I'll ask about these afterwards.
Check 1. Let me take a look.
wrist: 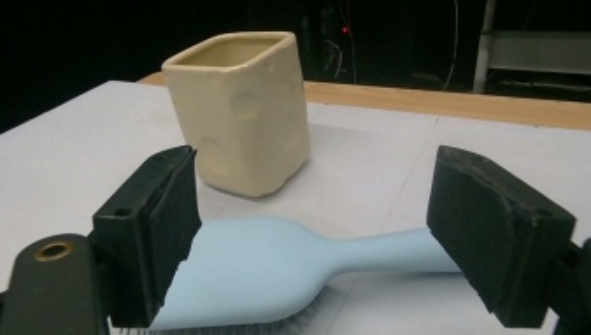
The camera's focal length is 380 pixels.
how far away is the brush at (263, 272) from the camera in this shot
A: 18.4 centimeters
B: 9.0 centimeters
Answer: A
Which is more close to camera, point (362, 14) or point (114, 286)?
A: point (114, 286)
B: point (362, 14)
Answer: A
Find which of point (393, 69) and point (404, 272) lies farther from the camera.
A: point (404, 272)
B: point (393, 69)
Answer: B
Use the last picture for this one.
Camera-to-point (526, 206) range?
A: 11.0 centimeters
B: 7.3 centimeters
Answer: B
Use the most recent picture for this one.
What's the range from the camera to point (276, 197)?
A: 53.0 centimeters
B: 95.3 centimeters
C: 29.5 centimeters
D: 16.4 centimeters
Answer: C
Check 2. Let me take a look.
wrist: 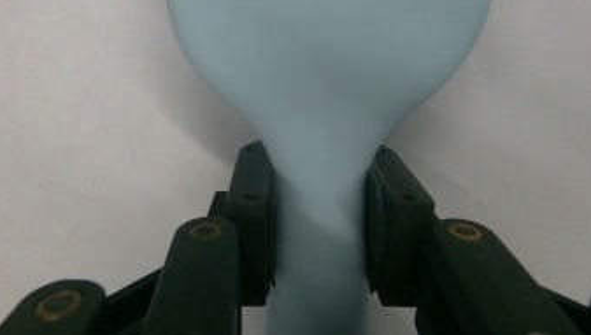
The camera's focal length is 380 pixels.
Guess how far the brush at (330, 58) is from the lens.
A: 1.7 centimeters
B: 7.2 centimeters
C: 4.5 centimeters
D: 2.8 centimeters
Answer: B
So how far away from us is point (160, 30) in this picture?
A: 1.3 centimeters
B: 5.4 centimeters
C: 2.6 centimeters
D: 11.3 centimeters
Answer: D
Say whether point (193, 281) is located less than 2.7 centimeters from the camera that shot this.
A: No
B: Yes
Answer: A
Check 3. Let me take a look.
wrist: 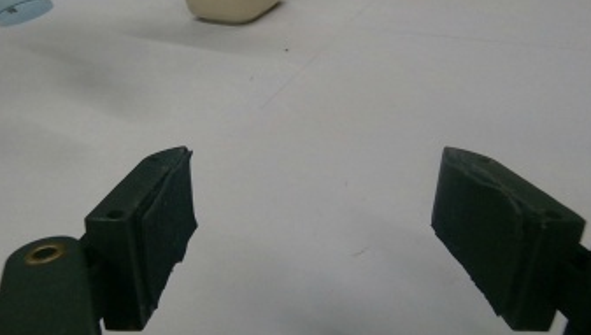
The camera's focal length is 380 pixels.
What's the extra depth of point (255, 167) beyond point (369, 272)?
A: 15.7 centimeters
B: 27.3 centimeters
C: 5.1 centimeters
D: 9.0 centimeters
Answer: C
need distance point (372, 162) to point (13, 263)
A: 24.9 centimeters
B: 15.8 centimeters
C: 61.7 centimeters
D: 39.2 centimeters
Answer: B
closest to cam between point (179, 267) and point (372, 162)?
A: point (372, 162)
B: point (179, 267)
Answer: B
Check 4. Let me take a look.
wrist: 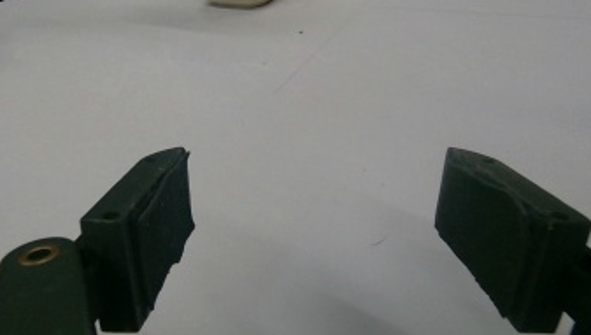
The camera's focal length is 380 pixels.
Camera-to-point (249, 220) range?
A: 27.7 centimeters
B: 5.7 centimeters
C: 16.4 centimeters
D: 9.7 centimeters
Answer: C
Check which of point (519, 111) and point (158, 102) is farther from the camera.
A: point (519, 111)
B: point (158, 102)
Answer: B
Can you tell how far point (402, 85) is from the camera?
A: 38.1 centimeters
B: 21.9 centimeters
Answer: B
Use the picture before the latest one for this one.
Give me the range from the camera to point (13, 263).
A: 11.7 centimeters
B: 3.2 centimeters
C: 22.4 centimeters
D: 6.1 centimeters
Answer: D
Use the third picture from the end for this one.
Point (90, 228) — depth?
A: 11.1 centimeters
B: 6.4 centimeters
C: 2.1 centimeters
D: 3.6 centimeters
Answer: A
